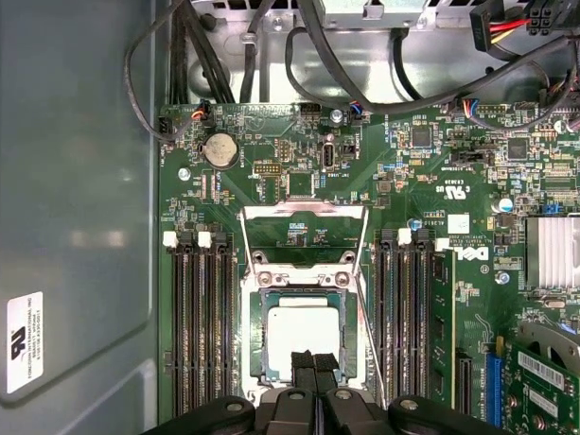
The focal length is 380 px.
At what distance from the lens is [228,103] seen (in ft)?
0.808

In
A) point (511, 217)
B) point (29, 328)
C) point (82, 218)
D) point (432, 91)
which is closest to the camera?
point (29, 328)

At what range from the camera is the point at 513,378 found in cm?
20.1

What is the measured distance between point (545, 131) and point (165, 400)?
287mm

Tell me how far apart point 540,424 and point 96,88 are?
0.262 metres

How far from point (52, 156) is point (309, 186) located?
137 millimetres

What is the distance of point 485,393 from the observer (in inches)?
8.82

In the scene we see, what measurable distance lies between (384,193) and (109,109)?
0.517 feet

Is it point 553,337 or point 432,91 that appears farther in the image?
point 432,91

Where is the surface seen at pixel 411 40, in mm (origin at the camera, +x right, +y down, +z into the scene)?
(79, -115, 243)

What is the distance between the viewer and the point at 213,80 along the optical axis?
24.5 centimetres

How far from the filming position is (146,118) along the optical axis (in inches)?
8.68

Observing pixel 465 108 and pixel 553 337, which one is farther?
pixel 465 108

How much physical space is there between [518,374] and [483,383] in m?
0.034

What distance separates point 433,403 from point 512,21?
185 millimetres

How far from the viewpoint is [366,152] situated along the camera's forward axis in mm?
230

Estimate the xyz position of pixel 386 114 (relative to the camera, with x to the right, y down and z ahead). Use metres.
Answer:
(0.059, -0.063, 0.230)

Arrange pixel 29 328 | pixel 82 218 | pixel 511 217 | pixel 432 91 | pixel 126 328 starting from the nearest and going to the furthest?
1. pixel 29 328
2. pixel 82 218
3. pixel 126 328
4. pixel 511 217
5. pixel 432 91

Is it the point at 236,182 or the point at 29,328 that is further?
the point at 236,182

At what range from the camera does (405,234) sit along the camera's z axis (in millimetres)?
210

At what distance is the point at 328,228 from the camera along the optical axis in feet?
0.754

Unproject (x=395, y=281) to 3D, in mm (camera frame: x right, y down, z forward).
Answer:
(63, 39, 225)

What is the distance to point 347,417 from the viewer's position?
0.096 metres
